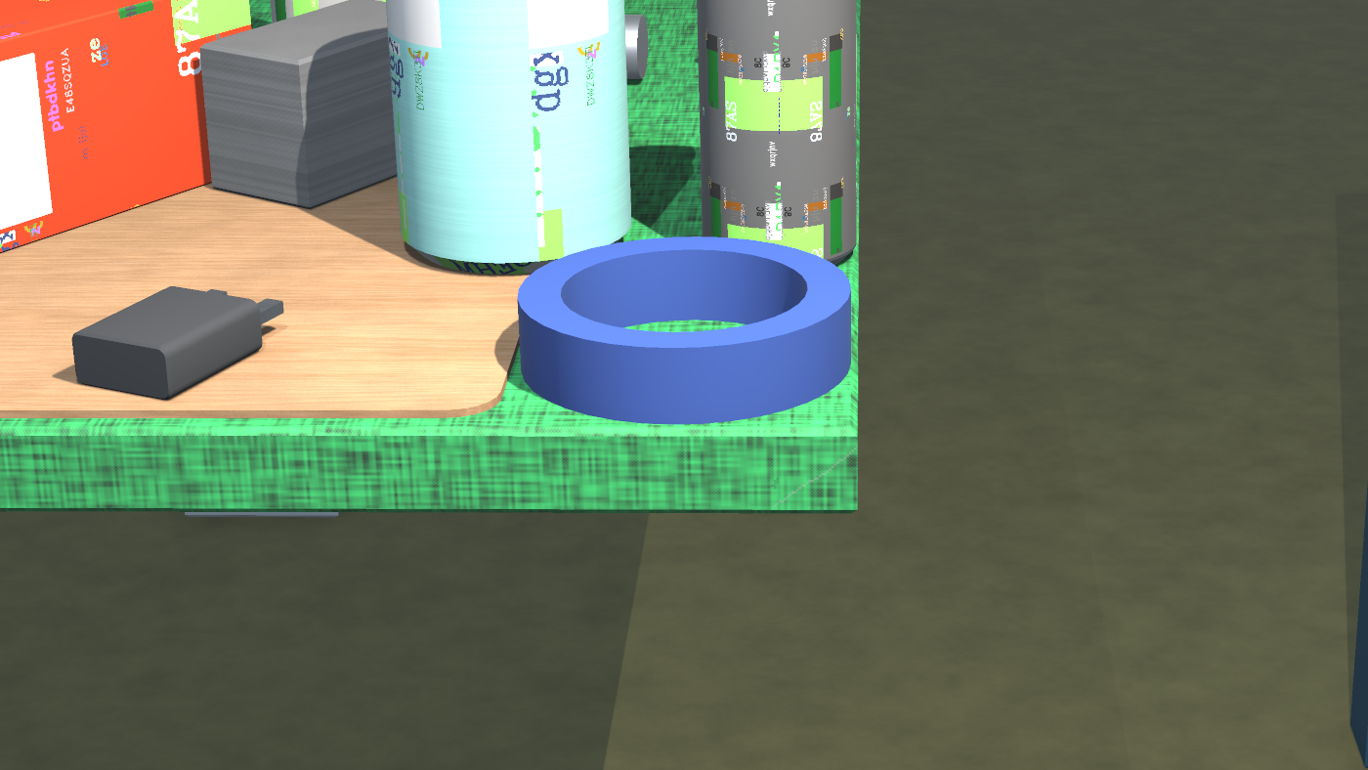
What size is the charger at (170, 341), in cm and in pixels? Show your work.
Real size ≈ 5.8 cm
Edges: (84, 384), (253, 301)
Size in pixels = sqrt((253 - 84)^2 + (384 - 301)^2) = 188 px
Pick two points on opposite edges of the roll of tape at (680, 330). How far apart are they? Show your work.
Real size ≈ 10.0 cm
Edges: (519, 335), (850, 325)
Size in pixels = sqrt((850 - 519)^2 + (335 - 325)^2) = 331 px
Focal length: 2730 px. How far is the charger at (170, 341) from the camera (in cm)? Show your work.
Distance = focal length * real size / size in pixels = 2730 * 5.8 / 188 = 84.2 cm
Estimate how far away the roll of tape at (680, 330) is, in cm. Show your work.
Distance = focal length * real size / size in pixels = 2730 * 10.0 / 331 = 82.5 cm
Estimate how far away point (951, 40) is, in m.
4.90
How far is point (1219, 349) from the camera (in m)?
3.43
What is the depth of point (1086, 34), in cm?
491.6
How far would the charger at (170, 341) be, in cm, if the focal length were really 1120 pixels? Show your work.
Distance = focal length * real size / size in pixels = 1120 * 5.8 / 188 = 34.6 cm
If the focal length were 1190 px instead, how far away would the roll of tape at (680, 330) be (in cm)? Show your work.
Distance = focal length * real size / size in pixels = 1190 * 10.0 / 331 = 36.0 cm
